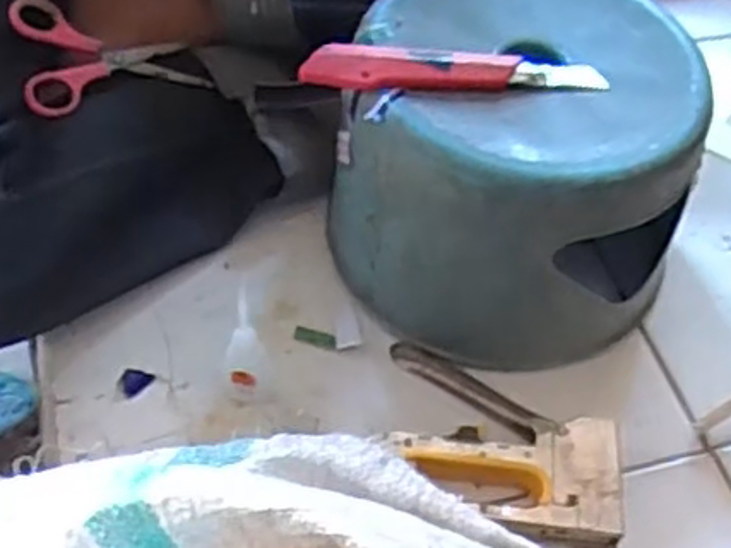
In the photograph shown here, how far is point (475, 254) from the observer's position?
606 mm

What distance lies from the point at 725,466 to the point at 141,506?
386 millimetres

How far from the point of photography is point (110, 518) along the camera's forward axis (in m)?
0.45

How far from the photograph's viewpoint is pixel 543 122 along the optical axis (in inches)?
23.78

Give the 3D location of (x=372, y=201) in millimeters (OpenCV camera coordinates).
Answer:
(4, -46, 648)

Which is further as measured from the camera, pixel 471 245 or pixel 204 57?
pixel 204 57

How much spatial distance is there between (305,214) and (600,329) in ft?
0.74

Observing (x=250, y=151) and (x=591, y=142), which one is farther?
(x=250, y=151)

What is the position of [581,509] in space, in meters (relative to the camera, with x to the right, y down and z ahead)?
(0.126, 0.138, 0.596)

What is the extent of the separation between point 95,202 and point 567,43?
319 mm

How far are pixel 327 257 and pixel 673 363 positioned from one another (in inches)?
10.07

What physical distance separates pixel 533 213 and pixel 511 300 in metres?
0.07

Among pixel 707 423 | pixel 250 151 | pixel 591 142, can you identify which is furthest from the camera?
pixel 250 151

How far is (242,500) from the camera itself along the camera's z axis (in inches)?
16.79

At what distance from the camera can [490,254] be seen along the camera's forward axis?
1.975 ft

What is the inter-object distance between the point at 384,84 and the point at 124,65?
0.713ft

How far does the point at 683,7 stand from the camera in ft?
3.22

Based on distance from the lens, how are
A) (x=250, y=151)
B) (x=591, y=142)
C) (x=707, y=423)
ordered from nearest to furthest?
1. (x=591, y=142)
2. (x=707, y=423)
3. (x=250, y=151)

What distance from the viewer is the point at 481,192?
1.897ft

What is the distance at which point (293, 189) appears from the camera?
2.423 feet

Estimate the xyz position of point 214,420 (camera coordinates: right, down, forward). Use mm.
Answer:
(-95, 93, 651)

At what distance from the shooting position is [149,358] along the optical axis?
2.220 ft
